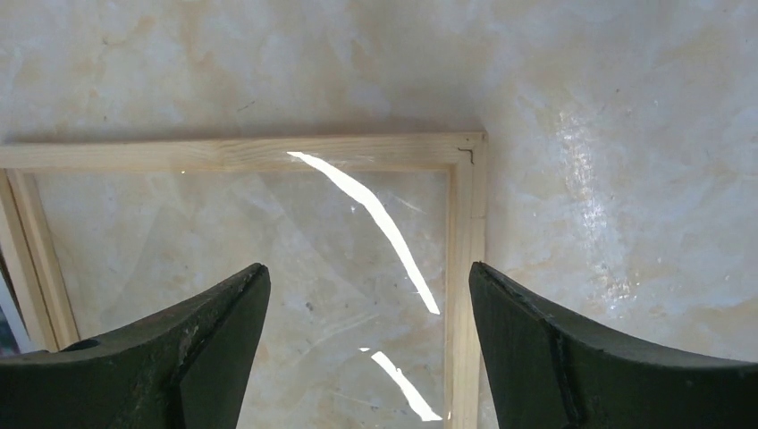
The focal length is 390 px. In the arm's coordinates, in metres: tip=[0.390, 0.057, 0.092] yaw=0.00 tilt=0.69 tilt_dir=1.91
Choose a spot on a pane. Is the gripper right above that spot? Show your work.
Pane: pixel (159, 232)
Where the gripper would land: (405, 225)
Error right in the image ≈ -0.171 m
Error up in the image ≈ -0.017 m
Image right, in the arm's axes = (cos(yaw), sin(yaw)) = (cos(0.00), sin(0.00)) = (1.000, 0.000)
Image up, in the arm's axes = (-sin(yaw), cos(yaw)) = (0.000, 1.000)
Move = error right · image right + error up · image up = -0.171 · (1.000, 0.000) + (-0.017) · (0.000, 1.000) = (-0.171, -0.017) m
New position = tip + move = (0.390, 0.057) + (-0.171, -0.017) = (0.219, 0.040) m
Distance to move = √((-0.171)² + (-0.017)²) = 0.172 m
Lined up (within 0.02 m)? 0.172 ≥ 0.02, so no
